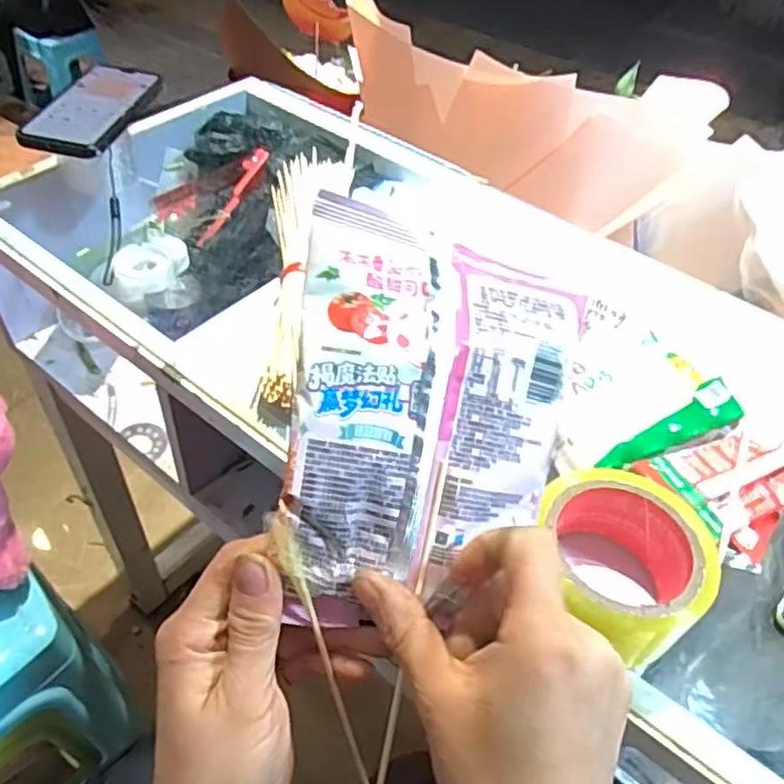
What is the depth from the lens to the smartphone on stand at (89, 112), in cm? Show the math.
Opposite edges: (17, 140), (161, 79)
Physical span across the view ≈ 14.4 cm
Span in pixels = √((161 − 17)² + (140 − 79)²) = 156 px
Focal length ≈ 680 px
Depth = focal length × physical span / span in pixels = 680 × 14.4 / 156 = 62.8 cm
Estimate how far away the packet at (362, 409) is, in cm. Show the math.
Opposite edges: (381, 209), (340, 626)
Physical span across the view ≈ 16.1 cm
Span in pixels = √((381 − 340)² + (626 − 209)²) = 419 px
Depth = focal length × physical span / span in pixels = 680 × 16.1 / 419 = 26.1 cm
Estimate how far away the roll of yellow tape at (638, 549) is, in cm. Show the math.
Opposite edges: (550, 482), (694, 625)
Physical span across the view ≈ 11.7 cm
Span in pixels = √((694 − 550)² + (625 − 482)²) = 203 px
Depth = focal length × physical span / span in pixels = 680 × 11.7 / 203 = 39.2 cm
